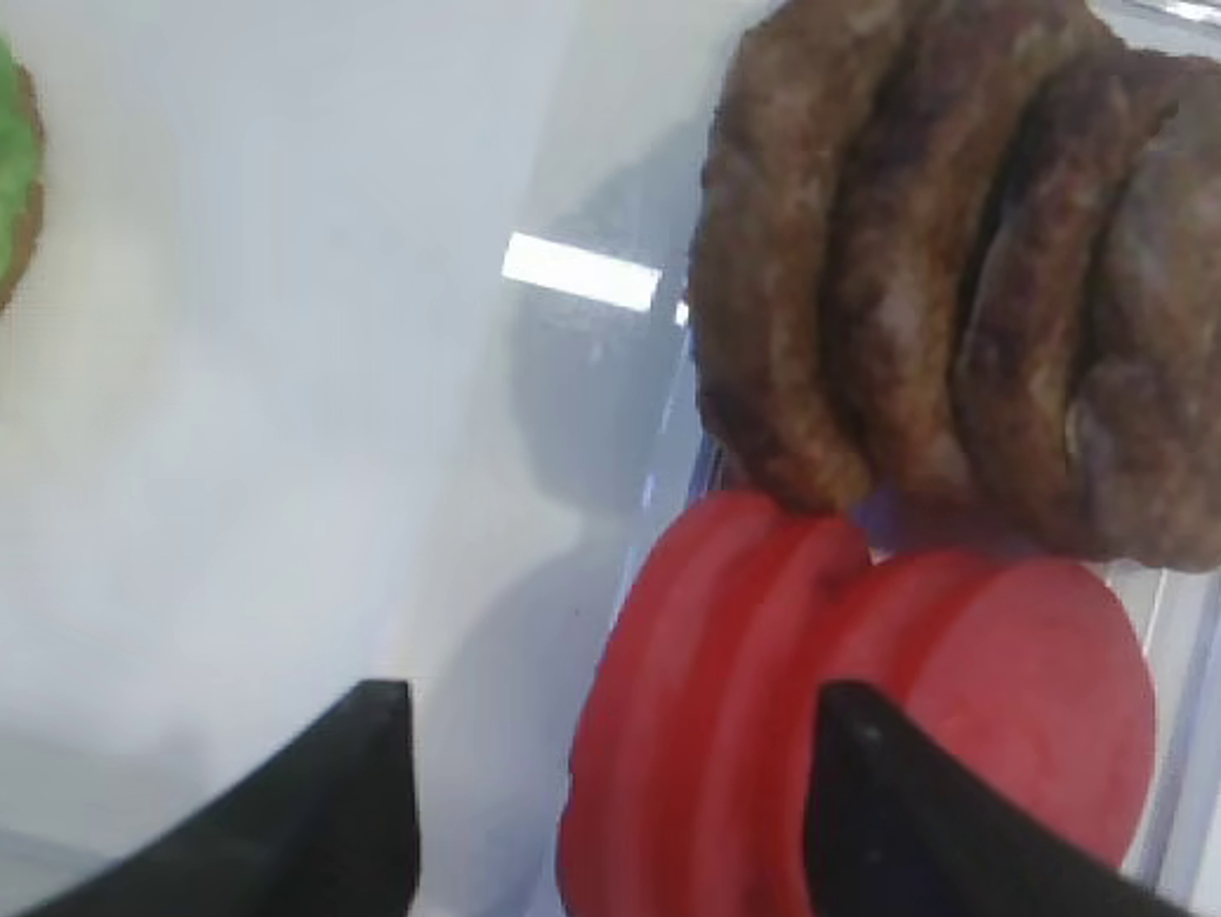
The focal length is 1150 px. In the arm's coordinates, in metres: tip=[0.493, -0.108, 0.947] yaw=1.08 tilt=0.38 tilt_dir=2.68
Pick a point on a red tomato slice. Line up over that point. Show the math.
Red tomato slice: pixel (663, 623)
Going straight down, the gripper lands at: (616, 706)
Gap right in the picture ≈ 0.006 m
Gap up in the picture ≈ 0.011 m
Picture right, in the arm's axes = (cos(yaw), sin(yaw)) = (cos(1.08), sin(1.08)) = (0.471, 0.882)
Picture up, in the arm's axes = (-sin(yaw), cos(yaw)) = (-0.882, 0.471)
Move = gap right × picture right + gap up × picture up = 0.006 × (0.471, 0.882) + 0.011 × (-0.882, 0.471) = (-0.007, 0.010) m
New position = tip + move = (0.493, -0.108) + (-0.007, 0.010) = (0.486, -0.098) m
Length of the move = √((-0.007)² + 0.010²) = 0.012 m
Lined up to begin with (within 0.02 m)? 0.012 < 0.02, so yes
